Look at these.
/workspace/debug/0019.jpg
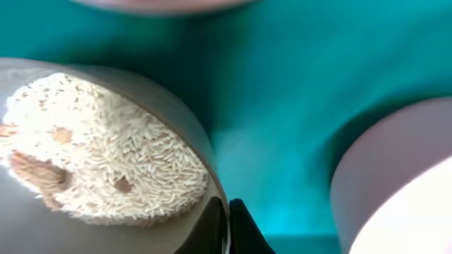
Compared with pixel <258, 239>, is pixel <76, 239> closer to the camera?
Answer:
Nope.
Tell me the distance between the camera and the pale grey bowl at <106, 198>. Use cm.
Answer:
Approx. 12.7 cm.
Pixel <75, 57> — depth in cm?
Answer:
Approx. 10.3 cm.
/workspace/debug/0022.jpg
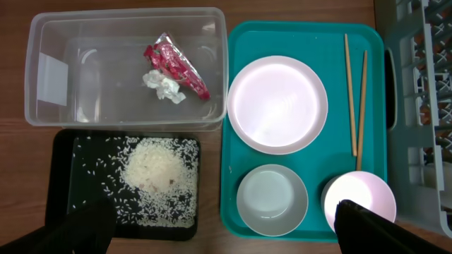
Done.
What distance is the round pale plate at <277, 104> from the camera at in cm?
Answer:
Approx. 44.1 cm.
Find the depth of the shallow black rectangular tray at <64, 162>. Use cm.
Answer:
Approx. 42.7 cm.
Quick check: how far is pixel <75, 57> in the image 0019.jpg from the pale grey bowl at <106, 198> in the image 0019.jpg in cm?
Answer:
Approx. 7.5 cm.
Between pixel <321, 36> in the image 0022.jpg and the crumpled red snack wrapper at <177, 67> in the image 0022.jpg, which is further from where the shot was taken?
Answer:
Pixel <321, 36> in the image 0022.jpg.
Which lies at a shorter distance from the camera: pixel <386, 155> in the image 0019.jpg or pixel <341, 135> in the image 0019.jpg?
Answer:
Pixel <386, 155> in the image 0019.jpg.
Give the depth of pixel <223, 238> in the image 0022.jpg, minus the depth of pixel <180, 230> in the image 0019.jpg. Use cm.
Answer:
29.9 cm.
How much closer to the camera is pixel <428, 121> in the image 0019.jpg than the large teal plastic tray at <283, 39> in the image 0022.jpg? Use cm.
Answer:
36.4 cm.
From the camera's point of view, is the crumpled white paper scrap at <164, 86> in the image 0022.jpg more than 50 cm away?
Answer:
Nope.
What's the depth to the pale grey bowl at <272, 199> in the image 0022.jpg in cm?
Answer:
Approx. 42.5 cm.
